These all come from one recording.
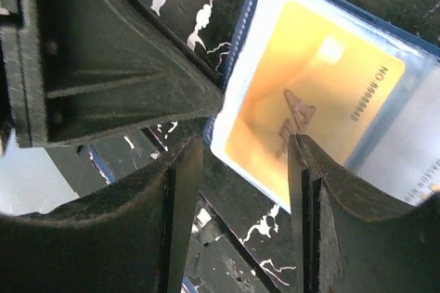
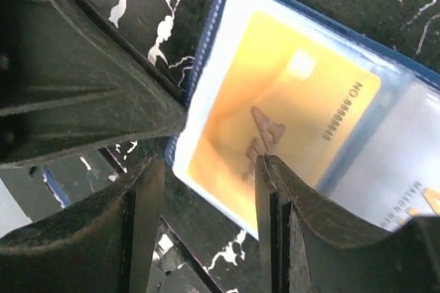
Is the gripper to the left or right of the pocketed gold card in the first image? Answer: Left.
